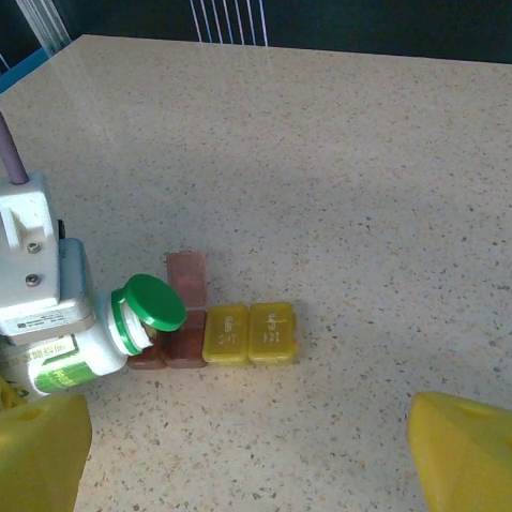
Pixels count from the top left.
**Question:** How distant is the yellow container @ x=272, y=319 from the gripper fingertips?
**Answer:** 18.1cm

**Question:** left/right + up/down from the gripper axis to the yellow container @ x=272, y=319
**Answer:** right: 1.8cm, down: 8.4cm

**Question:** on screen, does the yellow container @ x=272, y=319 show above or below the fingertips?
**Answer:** above

